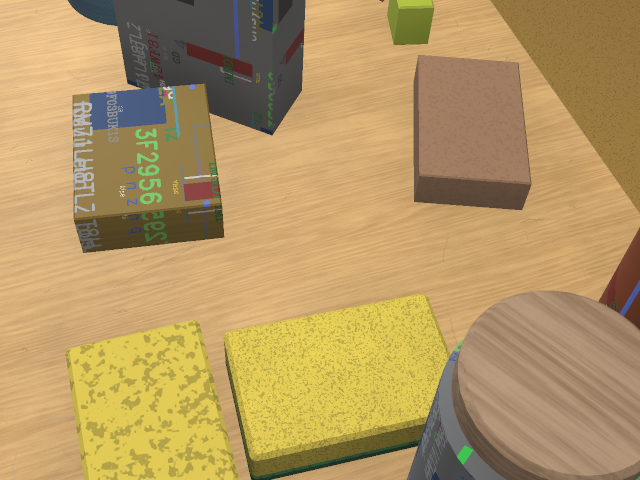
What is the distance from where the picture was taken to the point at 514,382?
248mm

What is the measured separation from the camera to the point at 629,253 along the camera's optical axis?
11.39 inches

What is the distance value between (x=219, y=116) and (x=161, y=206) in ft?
0.308

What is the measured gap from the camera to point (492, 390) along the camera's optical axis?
0.808 feet

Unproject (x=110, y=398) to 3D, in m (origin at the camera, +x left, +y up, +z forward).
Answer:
(0.086, -0.065, 0.361)

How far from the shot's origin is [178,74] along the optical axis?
19.14 inches

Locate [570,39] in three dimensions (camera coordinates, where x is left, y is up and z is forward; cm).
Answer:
(-43.2, 34.6, 152.3)

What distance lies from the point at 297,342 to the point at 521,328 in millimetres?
145

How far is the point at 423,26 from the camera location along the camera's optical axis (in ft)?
1.745

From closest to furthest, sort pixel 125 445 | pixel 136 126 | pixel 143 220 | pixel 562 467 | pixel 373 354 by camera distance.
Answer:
pixel 562 467 → pixel 125 445 → pixel 373 354 → pixel 143 220 → pixel 136 126

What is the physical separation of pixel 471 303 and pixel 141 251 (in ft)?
0.545

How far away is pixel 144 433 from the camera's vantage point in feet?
1.158

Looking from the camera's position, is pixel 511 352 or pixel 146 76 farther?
pixel 146 76

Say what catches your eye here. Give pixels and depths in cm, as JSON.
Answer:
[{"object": "sponge", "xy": [335, 384], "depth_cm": 37.4}, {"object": "block", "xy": [410, 21], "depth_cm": 52.8}]

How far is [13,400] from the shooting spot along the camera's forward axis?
391 mm

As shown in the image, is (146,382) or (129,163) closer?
(146,382)

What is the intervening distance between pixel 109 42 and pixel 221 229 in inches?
6.48

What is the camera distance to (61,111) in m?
0.497
